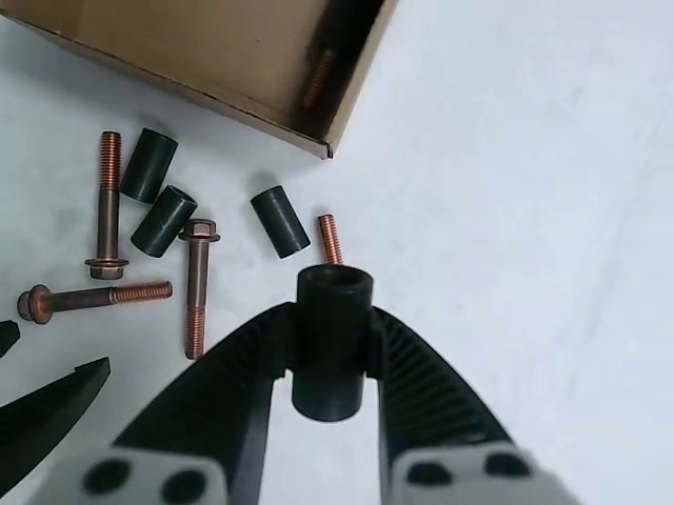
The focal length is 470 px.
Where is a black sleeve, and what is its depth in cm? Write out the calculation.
Pixel: (332, 348)
Edges: (326, 422), (338, 264)
Size in pixels = √((338 - 326)² + (422 - 264)²) = 158 px
Actual size ≈ 4.6 cm
Depth = focal length × actual size / size in pixels = 470 × 4.6 / 158 = 13.7 cm
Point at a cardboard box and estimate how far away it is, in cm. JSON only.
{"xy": [199, 58], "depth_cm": 23.8}
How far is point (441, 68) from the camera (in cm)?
24.2
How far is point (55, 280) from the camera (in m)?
0.253
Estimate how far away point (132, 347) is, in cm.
25.8
